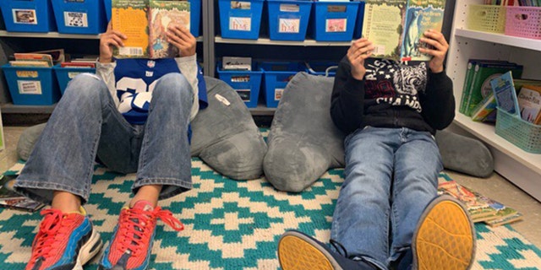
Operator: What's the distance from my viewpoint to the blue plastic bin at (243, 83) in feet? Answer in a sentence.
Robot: The distance from the camera to the blue plastic bin at (243, 83) comes out to 8.4 feet.
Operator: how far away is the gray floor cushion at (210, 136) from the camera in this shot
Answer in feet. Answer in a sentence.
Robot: Looking through the camera, the gray floor cushion at (210, 136) is about 7.1 feet away.
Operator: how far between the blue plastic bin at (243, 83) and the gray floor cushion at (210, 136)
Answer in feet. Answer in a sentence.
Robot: The estimated distance from the gray floor cushion at (210, 136) to the blue plastic bin at (243, 83) is 1.5 feet.
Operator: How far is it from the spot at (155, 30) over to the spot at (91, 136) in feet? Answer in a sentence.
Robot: The spot at (155, 30) and the spot at (91, 136) are 1.5 feet apart.
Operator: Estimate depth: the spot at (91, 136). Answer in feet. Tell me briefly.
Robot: The spot at (91, 136) sits 5.3 feet from the camera.
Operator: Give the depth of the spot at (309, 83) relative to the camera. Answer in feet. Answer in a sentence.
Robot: The camera sees the spot at (309, 83) at a depth of 7.4 feet.
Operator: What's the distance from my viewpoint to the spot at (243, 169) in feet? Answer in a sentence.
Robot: Along the camera's viewing axis, the spot at (243, 169) is 6.7 feet out.
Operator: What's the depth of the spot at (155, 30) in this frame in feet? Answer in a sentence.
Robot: The image puts the spot at (155, 30) at a depth of 6.3 feet.
